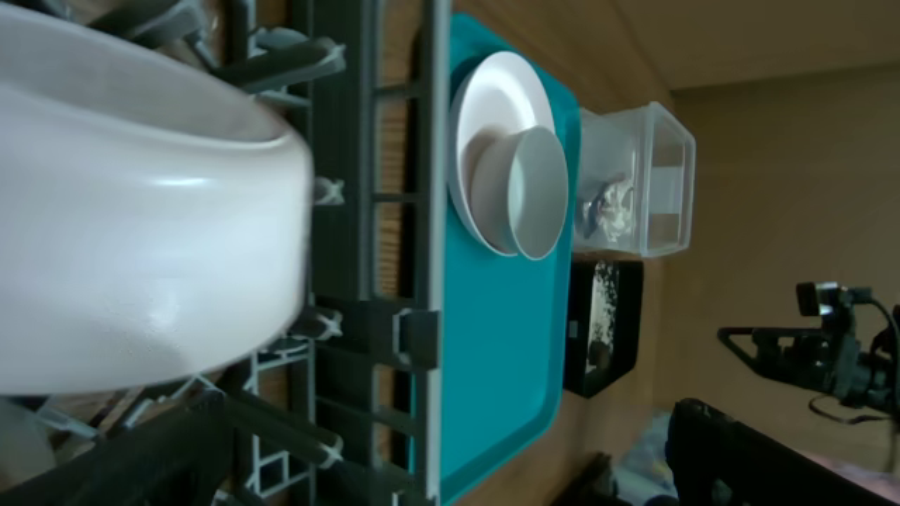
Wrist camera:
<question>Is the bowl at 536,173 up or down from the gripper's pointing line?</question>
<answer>down</answer>
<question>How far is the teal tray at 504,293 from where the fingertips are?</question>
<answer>38.8 cm</answer>
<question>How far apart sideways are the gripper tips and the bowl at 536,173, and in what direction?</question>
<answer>right: 8.5 cm</answer>
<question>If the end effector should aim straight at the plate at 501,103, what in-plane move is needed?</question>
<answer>right: 4.7 cm, then up: 1.1 cm</answer>
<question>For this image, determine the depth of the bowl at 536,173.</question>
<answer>45.8 cm</answer>
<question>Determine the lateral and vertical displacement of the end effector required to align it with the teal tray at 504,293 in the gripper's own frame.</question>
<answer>right: 5.5 cm, then down: 17.5 cm</answer>
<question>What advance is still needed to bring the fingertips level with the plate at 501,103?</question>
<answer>37.8 cm</answer>
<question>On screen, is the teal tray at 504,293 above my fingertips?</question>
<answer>yes</answer>
